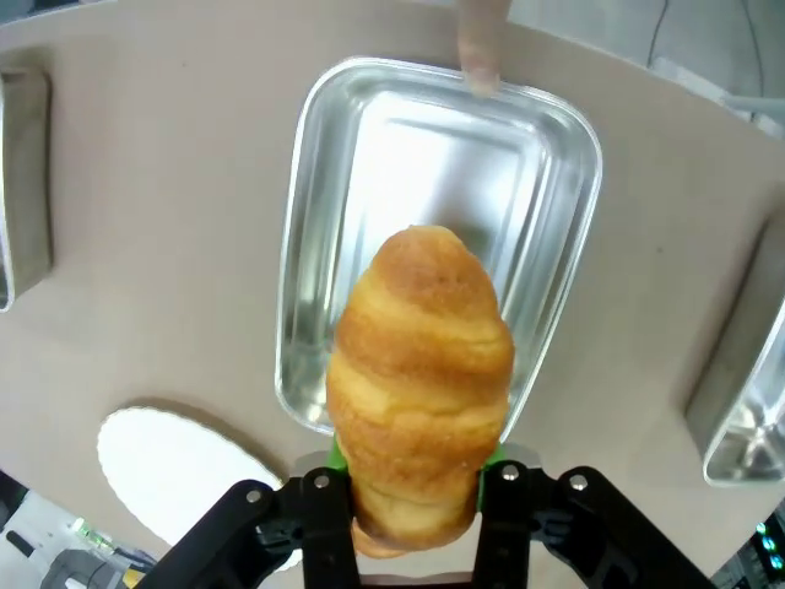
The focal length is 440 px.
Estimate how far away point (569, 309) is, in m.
0.247
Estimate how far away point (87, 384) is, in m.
0.329
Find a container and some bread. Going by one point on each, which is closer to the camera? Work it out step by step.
Container: at (399, 150), depth ≈ 21.9 cm
Bread: at (421, 362), depth ≈ 9.7 cm
Compare the depths: 9.7 < 21.9
Closer to the camera: bread
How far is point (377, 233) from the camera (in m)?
0.240
